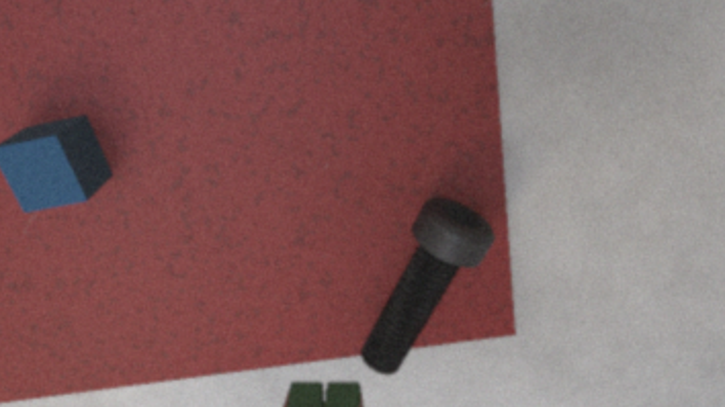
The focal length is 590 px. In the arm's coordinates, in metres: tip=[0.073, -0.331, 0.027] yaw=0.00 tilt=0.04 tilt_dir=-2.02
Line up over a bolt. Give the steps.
Bolt: at (427, 279)
Going straight down, the gripper lands at: (340, 258)
Error right in the picture ≈ 0.028 m
Error up in the picture ≈ 0.003 m
Picture right, in the arm's axes = (cos(yaw), sin(yaw)) = (cos(0.00), sin(0.00)) = (1.000, 0.000)
Picture up, in the arm's axes = (-sin(yaw), cos(yaw)) = (0.000, 1.000)
Move = error right * picture right + error up * picture up = 0.028 * (1.000, 0.000) + 0.003 * (0.000, 1.000) = (0.028, 0.003) m
Goal = tip + move = (0.073, -0.331) + (0.028, 0.003) = (0.101, -0.328) m
Length of the move = sqrt(0.028^2 + 0.003^2) = 0.028 m
Already lined up (within 0.02 m)? 0.028 >= 0.02, so no
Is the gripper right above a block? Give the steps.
Block: at (54, 164)
Going straight down, the gripper lands at: (340, 258)
Error right in the picture ≈ -0.080 m
Error up in the picture ≈ 0.042 m
Picture right, in the arm's axes = (cos(yaw), sin(yaw)) = (cos(0.00), sin(0.00)) = (1.000, 0.000)
Picture up, in the arm's axes = (-sin(yaw), cos(yaw)) = (0.000, 1.000)
Move = error right * picture right + error up * picture up = -0.080 * (1.000, 0.000) + 0.042 * (0.000, 1.000) = (-0.080, 0.042) m
Goal = tip + move = (0.073, -0.331) + (-0.080, 0.042) = (-0.007, -0.289) m
Length of the move = sqrt((-0.080)^2 + 0.042^2) = 0.090 m
Lined up (within 0.02 m)? 0.090 >= 0.02, so no
